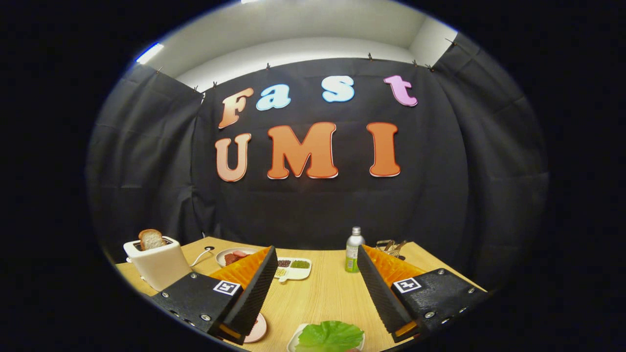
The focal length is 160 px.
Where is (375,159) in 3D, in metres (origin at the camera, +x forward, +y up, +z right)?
(0.733, 0.126, 0.276)

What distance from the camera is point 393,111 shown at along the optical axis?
719mm

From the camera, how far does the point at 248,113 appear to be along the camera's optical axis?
873mm

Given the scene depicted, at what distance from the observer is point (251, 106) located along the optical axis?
34.30 inches

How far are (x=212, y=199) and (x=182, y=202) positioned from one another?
0.28m

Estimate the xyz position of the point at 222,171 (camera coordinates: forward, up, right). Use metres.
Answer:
(0.900, 0.077, -0.615)

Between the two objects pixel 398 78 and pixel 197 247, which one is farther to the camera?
pixel 398 78

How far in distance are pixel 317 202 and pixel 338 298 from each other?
526 millimetres

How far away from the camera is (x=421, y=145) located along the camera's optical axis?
27.31 inches

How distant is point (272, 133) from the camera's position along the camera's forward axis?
0.82m

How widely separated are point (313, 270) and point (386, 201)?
1.602 ft

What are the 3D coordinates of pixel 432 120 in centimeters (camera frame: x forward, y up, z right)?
(67.8, 40.5, 65.0)

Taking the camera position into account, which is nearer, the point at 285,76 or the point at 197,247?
the point at 197,247

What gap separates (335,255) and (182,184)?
1167 millimetres

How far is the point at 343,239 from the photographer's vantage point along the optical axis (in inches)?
29.38

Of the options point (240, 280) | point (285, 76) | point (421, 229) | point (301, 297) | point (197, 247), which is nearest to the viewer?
point (240, 280)

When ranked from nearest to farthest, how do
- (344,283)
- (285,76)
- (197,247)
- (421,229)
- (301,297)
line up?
(301,297) → (344,283) → (197,247) → (421,229) → (285,76)

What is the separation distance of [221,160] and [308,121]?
61.9 cm

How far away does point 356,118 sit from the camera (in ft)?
2.46

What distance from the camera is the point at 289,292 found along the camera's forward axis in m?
0.34

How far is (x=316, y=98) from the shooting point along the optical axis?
79.2 centimetres

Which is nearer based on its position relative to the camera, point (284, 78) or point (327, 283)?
point (327, 283)

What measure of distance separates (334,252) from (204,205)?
969 mm
